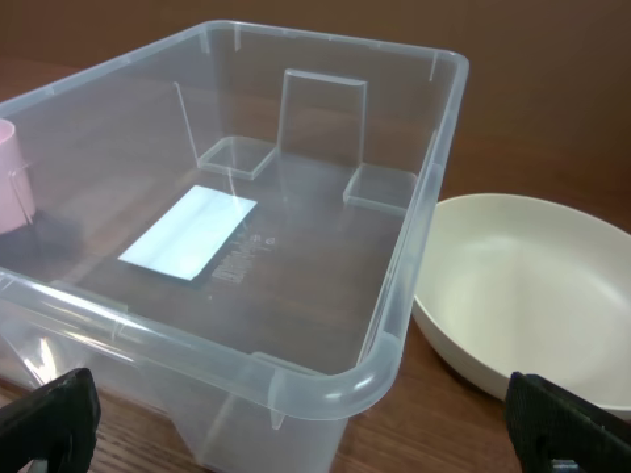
Query: Not the pixel distance, the real one: how far is the point at <512, 133> from the point at <253, 84> in cm? Use a full sentence.
Result: Measured point to point, the point at <512, 133> and the point at <253, 84> are 33.9 centimeters apart.
Query: What's the range from the camera to the point at <458, 24> in cm? Use a full sentence.
Result: The estimated depth of the point at <458, 24> from the camera is 50.4 centimeters.
Query: How much more distant than the point at <576, 417> is the point at <296, 272> in cm? Use a full sentence.
Result: With the point at <576, 417> set to zero depth, the point at <296, 272> sits at 27.8 centimeters.
Query: camera to the point at <253, 84> distance pls
In cm, please. Use a full sentence.
Result: The range from the camera to the point at <253, 84> is 47.8 centimeters.
Query: Figure out the depth difference between the point at <229, 146> and the closer point at <401, 285>
In cm, please. Use a full sentence.
Result: The point at <229, 146> is farther from the camera than the point at <401, 285> by 34.5 centimeters.
